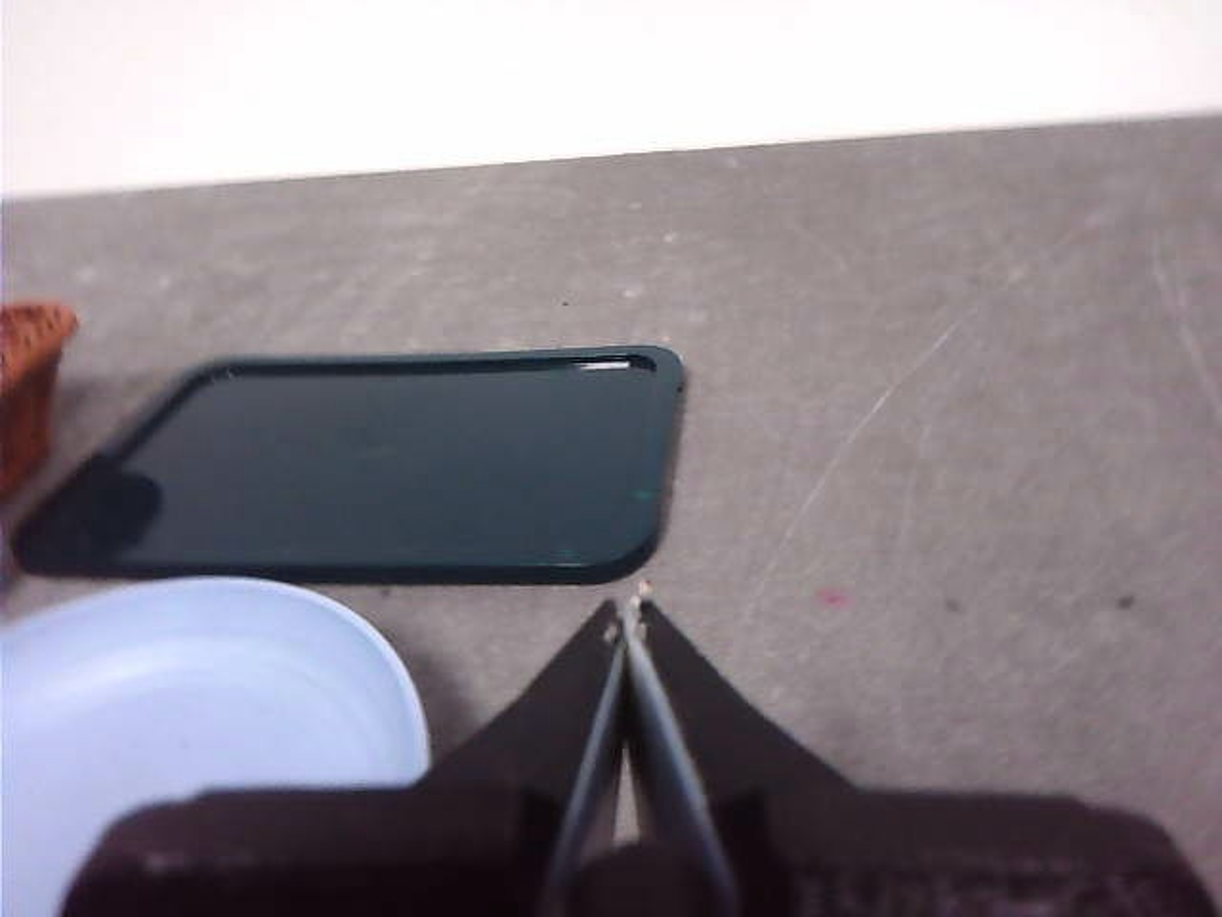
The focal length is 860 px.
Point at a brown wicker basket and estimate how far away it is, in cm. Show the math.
Pixel: (35, 329)
Edge pixels: (39, 302), (39, 463)
Apparent size = 463 - 302 = 161 px
True size: about 7.3 cm
Depth = focal length * true size / apparent size = 860 * 7.3 / 161 = 39.0 cm
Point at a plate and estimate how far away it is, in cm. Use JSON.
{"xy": [172, 688], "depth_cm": 28.7}
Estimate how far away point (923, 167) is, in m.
0.62
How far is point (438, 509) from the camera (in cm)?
34.0
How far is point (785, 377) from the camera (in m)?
0.41
